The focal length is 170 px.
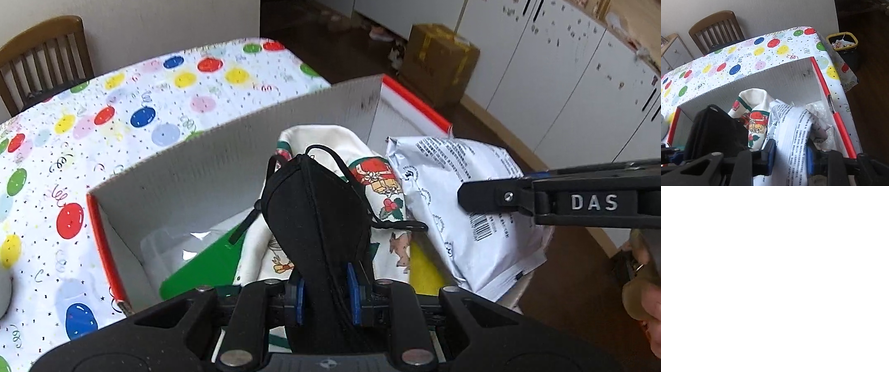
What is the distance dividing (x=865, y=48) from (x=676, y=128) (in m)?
1.688

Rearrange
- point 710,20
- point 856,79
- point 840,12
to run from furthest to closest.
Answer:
point 840,12 → point 710,20 → point 856,79

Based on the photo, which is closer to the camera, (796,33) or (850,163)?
(850,163)

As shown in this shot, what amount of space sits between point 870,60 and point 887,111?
564 millimetres

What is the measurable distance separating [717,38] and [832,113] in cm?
131.6

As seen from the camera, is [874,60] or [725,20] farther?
[874,60]

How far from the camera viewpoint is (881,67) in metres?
1.258

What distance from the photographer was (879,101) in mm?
1060

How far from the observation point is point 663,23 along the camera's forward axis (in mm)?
1145

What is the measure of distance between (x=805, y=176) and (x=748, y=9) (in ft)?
4.174

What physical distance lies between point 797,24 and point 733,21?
1.588ft

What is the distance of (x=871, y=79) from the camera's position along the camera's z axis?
120.8 centimetres

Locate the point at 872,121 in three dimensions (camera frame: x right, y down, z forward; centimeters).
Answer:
(63.3, 18.0, 98.4)

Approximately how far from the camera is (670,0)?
1.026m

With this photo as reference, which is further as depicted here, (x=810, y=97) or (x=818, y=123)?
(x=810, y=97)

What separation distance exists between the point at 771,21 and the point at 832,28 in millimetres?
492

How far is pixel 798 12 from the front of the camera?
1.186 meters

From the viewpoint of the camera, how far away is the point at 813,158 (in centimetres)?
9.8

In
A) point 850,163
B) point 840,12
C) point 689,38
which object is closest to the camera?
point 850,163

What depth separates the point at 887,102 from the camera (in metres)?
1.026

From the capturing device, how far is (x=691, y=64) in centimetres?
69.2

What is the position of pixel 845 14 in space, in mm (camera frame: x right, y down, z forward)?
(937, -1090, 2039)

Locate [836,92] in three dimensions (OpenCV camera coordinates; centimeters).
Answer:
(12.1, -0.3, 32.6)
